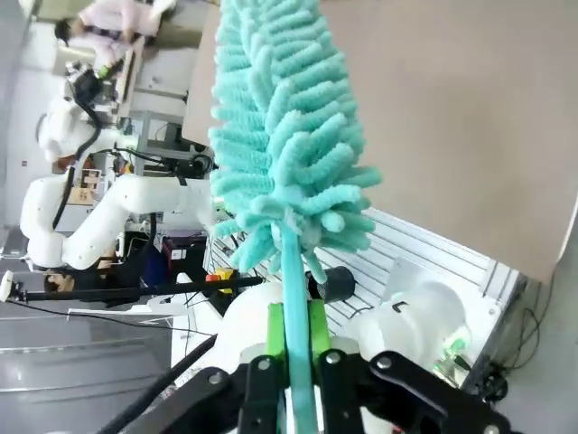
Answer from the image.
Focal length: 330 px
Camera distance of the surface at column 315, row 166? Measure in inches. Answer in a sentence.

In camera coordinates, the surface at column 315, row 166 has a depth of 5.5 in.

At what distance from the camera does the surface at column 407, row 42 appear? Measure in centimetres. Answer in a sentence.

The surface at column 407, row 42 has a depth from the camera of 50.5 cm.

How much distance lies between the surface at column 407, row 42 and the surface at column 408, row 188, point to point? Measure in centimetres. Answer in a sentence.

distance from the surface at column 407, row 42 to the surface at column 408, row 188 is roughly 27.2 cm

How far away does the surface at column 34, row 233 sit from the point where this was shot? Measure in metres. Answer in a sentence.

The range from the camera to the surface at column 34, row 233 is 0.748 m.

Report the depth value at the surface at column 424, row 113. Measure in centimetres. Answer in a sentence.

The surface at column 424, row 113 lies at roughly 49.3 cm from the camera.

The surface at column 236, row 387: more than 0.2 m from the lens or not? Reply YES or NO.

NO

